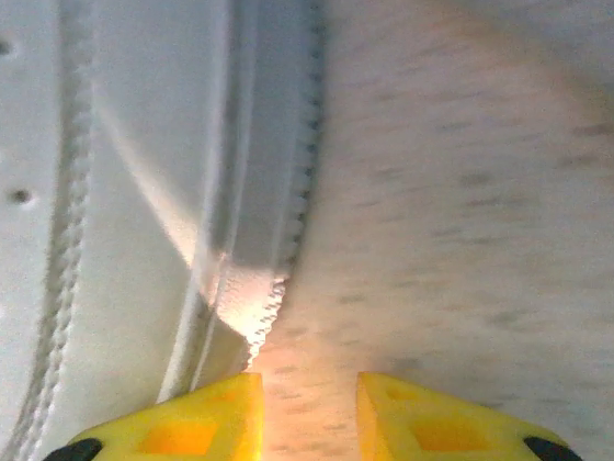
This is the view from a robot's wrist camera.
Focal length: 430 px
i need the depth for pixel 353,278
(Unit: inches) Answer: Somewhere near 3.7 in.
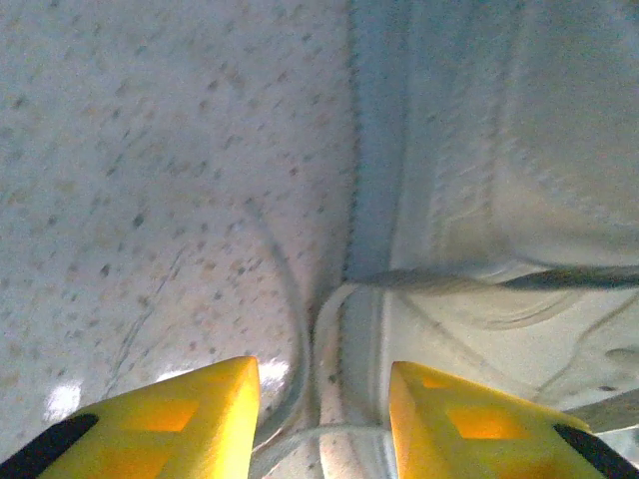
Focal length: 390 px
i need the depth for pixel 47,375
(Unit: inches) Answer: Somewhere near 4.8 in.
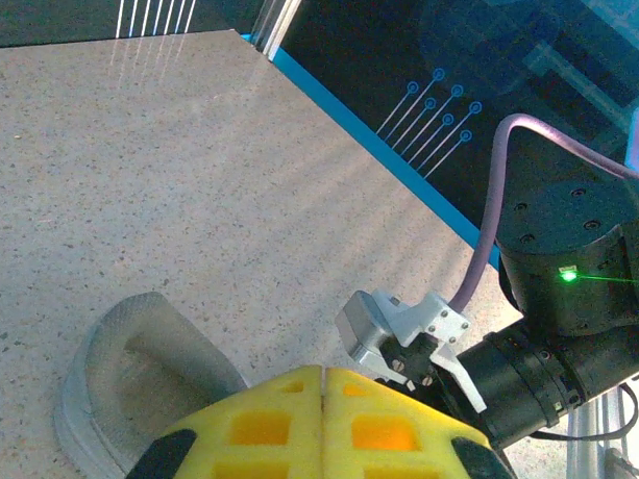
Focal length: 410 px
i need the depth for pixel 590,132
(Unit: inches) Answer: Somewhere near 21.3 in.
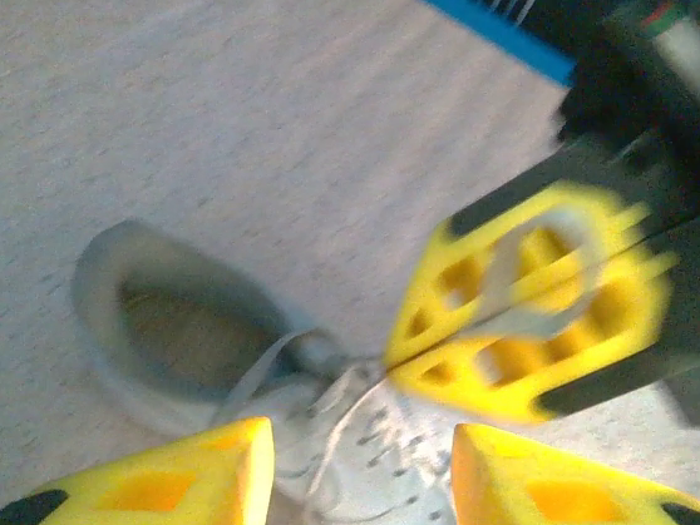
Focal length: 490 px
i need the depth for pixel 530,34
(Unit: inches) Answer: Somewhere near 24.2 in.
